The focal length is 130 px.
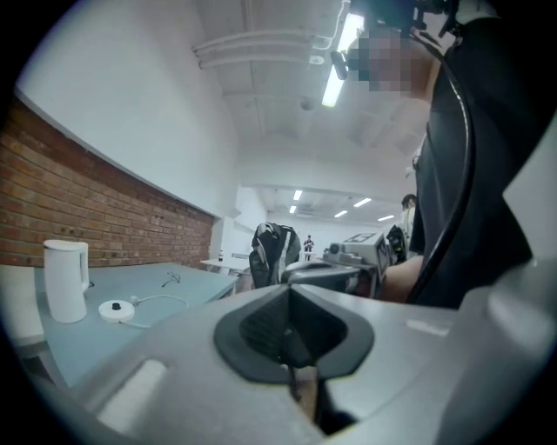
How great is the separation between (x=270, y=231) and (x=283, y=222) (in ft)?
13.421

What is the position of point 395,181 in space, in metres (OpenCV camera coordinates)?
(2.745, -0.923, 2.529)

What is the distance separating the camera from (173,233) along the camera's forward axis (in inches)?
46.11

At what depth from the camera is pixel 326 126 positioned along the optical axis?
2.228m

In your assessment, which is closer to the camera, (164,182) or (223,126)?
(164,182)

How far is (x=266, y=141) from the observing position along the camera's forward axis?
2535mm

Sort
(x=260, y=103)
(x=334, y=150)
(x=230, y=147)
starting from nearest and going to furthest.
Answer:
1. (x=260, y=103)
2. (x=230, y=147)
3. (x=334, y=150)

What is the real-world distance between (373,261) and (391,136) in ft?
11.610

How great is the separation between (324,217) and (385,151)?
317.9 cm

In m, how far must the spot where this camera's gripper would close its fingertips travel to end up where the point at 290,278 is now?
0.020

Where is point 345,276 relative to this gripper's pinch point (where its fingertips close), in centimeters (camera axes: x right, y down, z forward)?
(6.8, 1.7, 3.2)

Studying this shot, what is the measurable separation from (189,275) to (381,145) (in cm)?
415.8

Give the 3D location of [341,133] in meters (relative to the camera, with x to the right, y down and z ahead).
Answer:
(1.267, -1.838, 2.367)

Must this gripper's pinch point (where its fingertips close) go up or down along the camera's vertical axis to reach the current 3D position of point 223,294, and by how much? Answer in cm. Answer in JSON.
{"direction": "down", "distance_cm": 44.8}

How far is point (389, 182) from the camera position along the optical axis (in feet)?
8.238

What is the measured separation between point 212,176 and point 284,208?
3688 millimetres

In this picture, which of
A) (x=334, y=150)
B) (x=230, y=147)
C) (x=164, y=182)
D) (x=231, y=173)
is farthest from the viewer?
(x=334, y=150)

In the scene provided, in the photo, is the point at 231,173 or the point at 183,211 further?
the point at 231,173

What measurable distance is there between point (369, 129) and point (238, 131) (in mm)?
2645

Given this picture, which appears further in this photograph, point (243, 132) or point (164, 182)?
point (243, 132)

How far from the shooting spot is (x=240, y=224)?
3380 millimetres

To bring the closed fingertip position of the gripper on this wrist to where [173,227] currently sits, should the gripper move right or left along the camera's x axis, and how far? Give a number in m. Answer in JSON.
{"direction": "left", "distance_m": 1.173}

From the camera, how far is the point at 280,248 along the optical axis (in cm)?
103.9

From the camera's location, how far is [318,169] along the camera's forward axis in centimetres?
247.5

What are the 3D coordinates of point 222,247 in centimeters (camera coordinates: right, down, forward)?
(-99.9, 47.1, 205.3)

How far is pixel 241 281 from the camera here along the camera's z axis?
9.237ft

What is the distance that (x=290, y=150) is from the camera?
2516 mm
